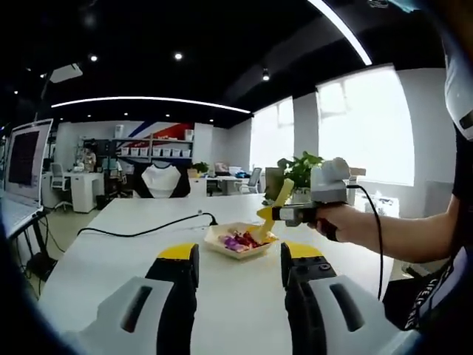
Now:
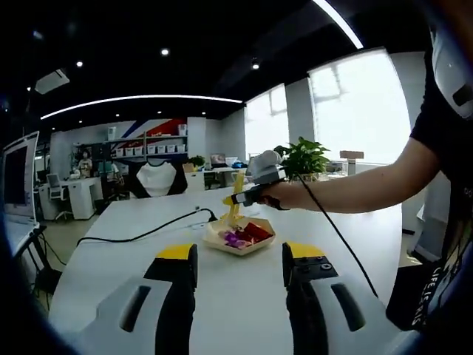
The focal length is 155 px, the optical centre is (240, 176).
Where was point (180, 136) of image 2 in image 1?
[186, 141]
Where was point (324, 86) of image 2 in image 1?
[331, 101]
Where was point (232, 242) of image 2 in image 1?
[231, 246]
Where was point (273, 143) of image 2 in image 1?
[277, 155]
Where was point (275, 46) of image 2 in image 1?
[286, 59]
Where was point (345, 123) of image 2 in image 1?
[350, 139]
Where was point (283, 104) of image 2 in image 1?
[290, 117]
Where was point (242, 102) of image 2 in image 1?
[250, 112]
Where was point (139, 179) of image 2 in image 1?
[143, 179]
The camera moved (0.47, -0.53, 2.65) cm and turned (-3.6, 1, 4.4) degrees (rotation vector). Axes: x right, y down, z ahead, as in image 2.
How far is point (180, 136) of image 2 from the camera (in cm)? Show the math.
Same point in image 1: (186, 141)
Lens distortion: too large to triangulate
Depth ≈ 468.2 cm
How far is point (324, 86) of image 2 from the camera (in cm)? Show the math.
Same point in image 1: (331, 101)
Lens distortion: too large to triangulate
Depth ≈ 209.2 cm
